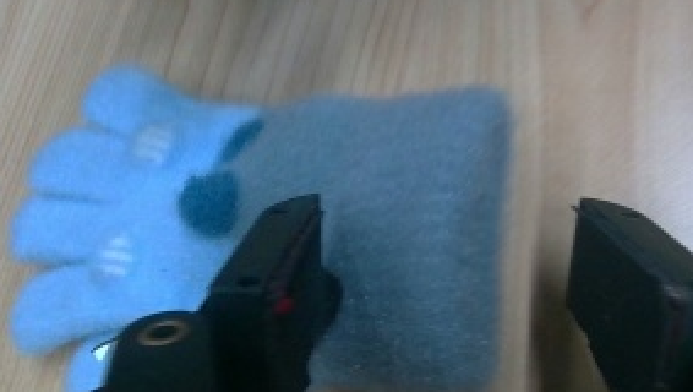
I'm trying to figure out how much farther back the point at (128, 3) is than the point at (520, 47). Any idea? Reply in plain English.
From the camera, the point at (128, 3) is more distant than the point at (520, 47) by 6.0 cm.
Give an estimate of the distance between the point at (390, 91) and the point at (324, 86). Reply in plain English.
The actual distance between the point at (390, 91) and the point at (324, 86) is close to 2.0 cm.
Quick check: how far is the point at (62, 241) from the point at (520, 47)? Reply in plain English.
Straight-line distance, the point at (62, 241) to the point at (520, 47): 12.5 cm.
Find the distance between the point at (655, 319) and the camera. Reply in plain English.
The point at (655, 319) has a depth from the camera of 6.6 cm.
How far does the point at (390, 91) lie from the point of view of this shot? Reply in plain English.
The point at (390, 91) sits 14.2 cm from the camera.
Depth of the point at (324, 86) minus depth of the point at (674, 13)? Reply in plain English.
From the viewpoint, the point at (324, 86) is farther than the point at (674, 13) by approximately 2.7 cm.
Compute the norm of the vector from the point at (674, 13) to the point at (655, 319). Reply in plain English.
As the crow flies, the point at (674, 13) to the point at (655, 319) is 9.2 cm.
